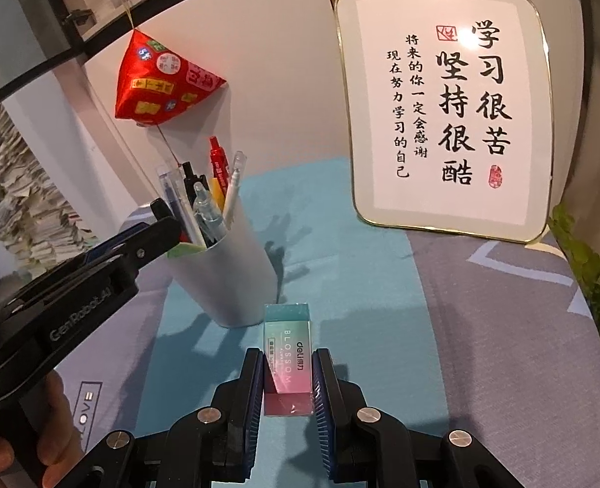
Camera-to-spot at pixel 492,387 range?
It's roughly 16.0 centimetres from the lens.
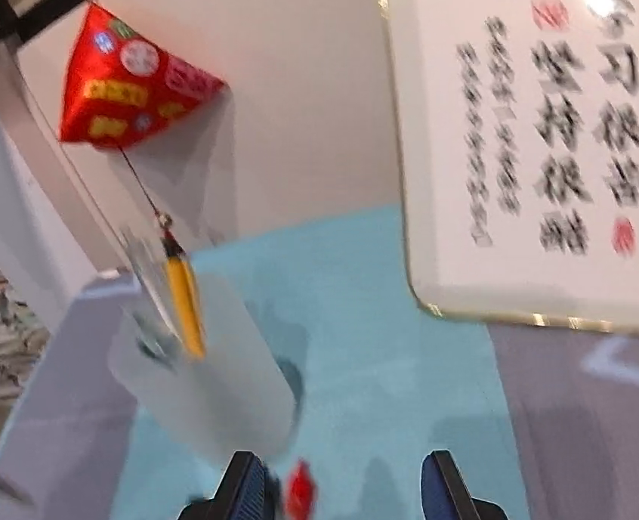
Camera-to-spot at pixel 389,405 range?
It's roughly 25.5 centimetres from the lens.
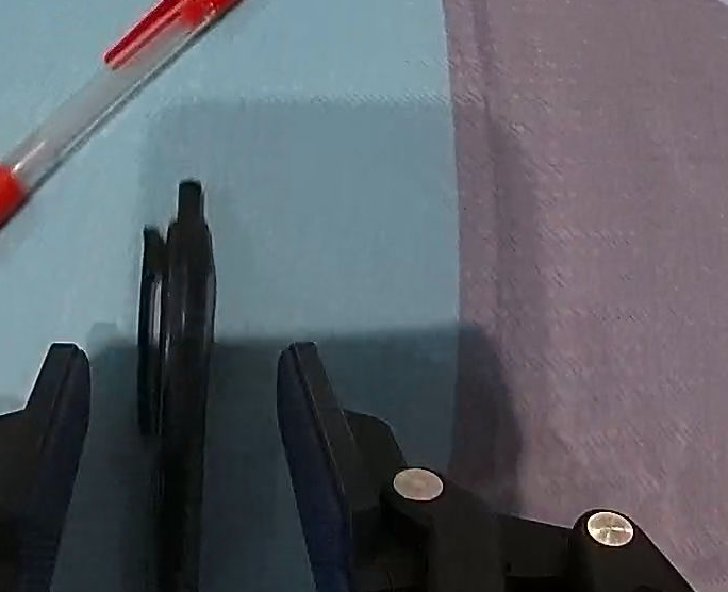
Camera-to-spot at pixel 147,263 range?
It's roughly 13.7 centimetres from the lens.
